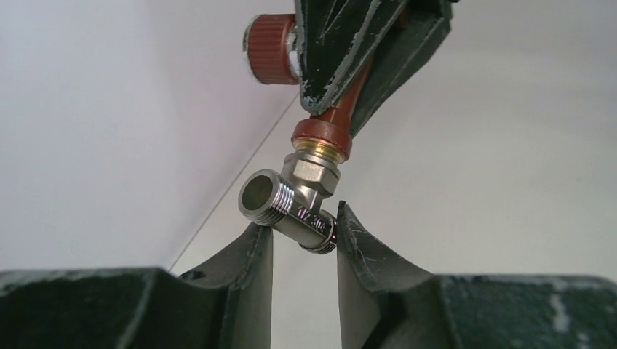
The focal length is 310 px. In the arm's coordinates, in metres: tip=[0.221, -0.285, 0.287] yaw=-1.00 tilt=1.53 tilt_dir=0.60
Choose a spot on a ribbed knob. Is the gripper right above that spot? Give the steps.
Ribbed knob: pixel (266, 34)
Going straight down, the gripper lands at: (452, 319)
Gap right in the picture ~ 0.010 m (measured parallel to the ground, though from here the point appears left of the landing spot)
Gap up in the picture ~ 0.075 m
Picture right, in the arm's axes = (cos(yaw), sin(yaw)) = (cos(-1.00), sin(-1.00)) = (0.540, -0.841)
Picture up, in the arm's axes = (-sin(yaw), cos(yaw)) = (0.841, 0.540)
Move = gap right * picture right + gap up * picture up = 0.010 * (0.540, -0.841) + 0.075 * (0.841, 0.540) = (0.068, 0.032) m
Target = tip + move = (0.221, -0.285) + (0.068, 0.032) = (0.289, -0.253) m
Distance to move = sqrt(0.068**2 + 0.032**2) = 0.075 m
Lined up (within 0.02 m)? 0.075 >= 0.02, so no
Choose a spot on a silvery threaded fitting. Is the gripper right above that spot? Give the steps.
Silvery threaded fitting: pixel (268, 205)
Going straight down, the gripper lands at: (452, 319)
Gap right in the picture ~ 0.011 m (measured parallel to the ground, though from here the point appears left of the landing spot)
Gap up in the picture ~ -0.020 m (measured parallel to the ground, though from here the point appears above the landing spot)
Picture right, in the arm's axes = (cos(yaw), sin(yaw)) = (cos(-1.00), sin(-1.00)) = (0.540, -0.841)
Picture up, in the arm's axes = (-sin(yaw), cos(yaw)) = (0.841, 0.540)
Move = gap right * picture right + gap up * picture up = 0.011 * (0.540, -0.841) + (-0.020) * (0.841, 0.540) = (-0.011, -0.020) m
Target = tip + move = (0.221, -0.285) + (-0.011, -0.020) = (0.210, -0.305) m
Distance to move = sqrt((-0.011)**2 + (-0.020)**2) = 0.023 m
Lined up (within 0.02 m)? 0.023 >= 0.02, so no
